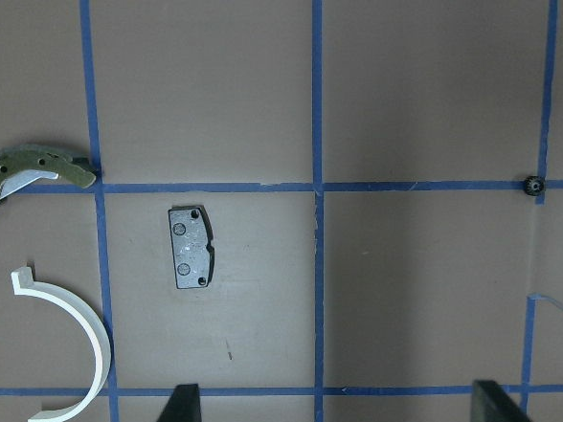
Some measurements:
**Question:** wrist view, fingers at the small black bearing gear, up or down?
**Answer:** up

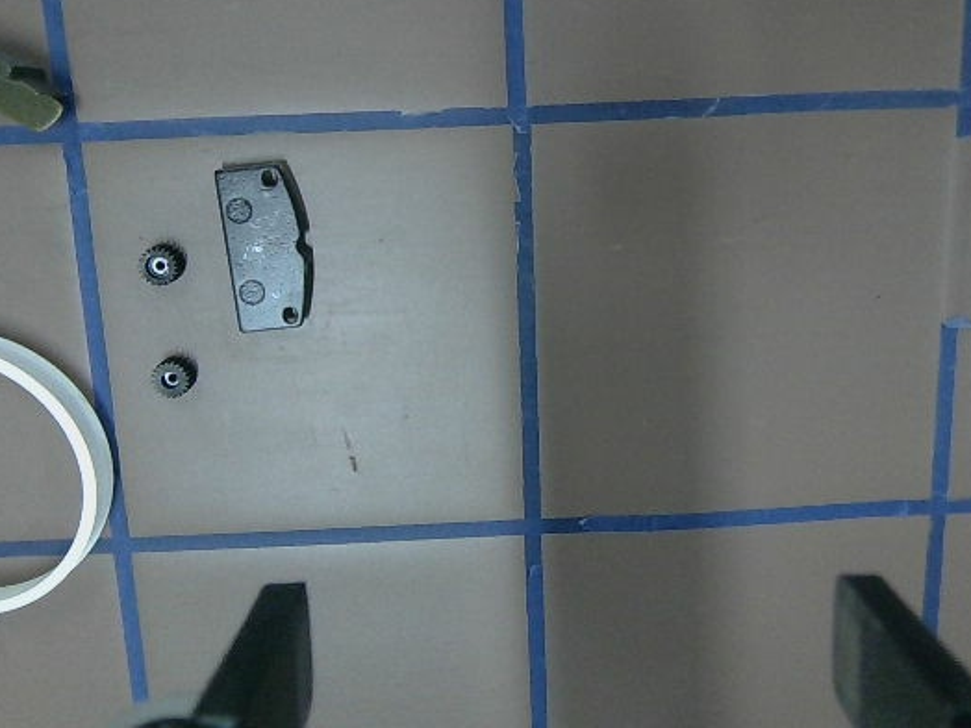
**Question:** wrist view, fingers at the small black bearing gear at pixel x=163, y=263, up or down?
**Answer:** up

